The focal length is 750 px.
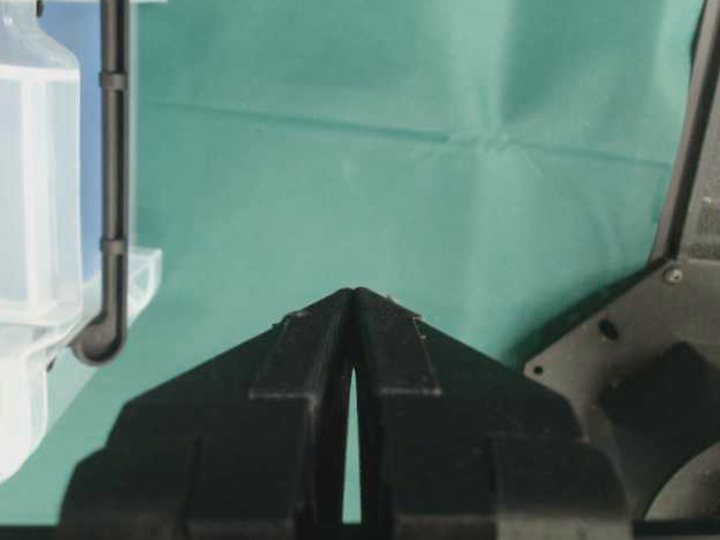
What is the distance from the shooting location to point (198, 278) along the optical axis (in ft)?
1.277

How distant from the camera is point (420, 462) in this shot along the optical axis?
79mm

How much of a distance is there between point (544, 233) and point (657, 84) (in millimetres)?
87

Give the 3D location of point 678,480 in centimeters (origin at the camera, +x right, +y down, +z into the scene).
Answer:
(16.0, 10.6, 37.4)

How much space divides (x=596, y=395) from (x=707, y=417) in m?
0.054

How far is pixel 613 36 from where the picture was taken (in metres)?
0.348

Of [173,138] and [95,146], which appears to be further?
[173,138]

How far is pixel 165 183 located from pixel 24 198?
6.65 inches

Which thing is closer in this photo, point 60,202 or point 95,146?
point 60,202

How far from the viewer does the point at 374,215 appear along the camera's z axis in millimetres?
377

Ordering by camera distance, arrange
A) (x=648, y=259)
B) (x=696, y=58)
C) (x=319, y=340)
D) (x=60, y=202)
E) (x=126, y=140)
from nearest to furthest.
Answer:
(x=319, y=340), (x=60, y=202), (x=126, y=140), (x=696, y=58), (x=648, y=259)

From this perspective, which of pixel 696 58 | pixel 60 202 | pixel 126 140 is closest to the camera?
pixel 60 202

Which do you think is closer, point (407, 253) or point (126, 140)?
point (126, 140)

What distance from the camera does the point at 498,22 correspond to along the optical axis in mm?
349

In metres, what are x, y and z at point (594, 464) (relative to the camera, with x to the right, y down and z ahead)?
(0.025, 0.020, 0.078)

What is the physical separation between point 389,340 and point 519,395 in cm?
3.0

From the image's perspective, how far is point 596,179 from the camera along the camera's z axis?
14.49 inches

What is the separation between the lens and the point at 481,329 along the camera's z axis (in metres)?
0.393

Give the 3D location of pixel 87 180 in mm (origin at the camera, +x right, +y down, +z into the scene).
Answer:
(-98, -32, 268)

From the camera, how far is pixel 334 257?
385 millimetres

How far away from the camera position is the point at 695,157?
35.9cm

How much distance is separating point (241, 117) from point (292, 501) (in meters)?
0.308
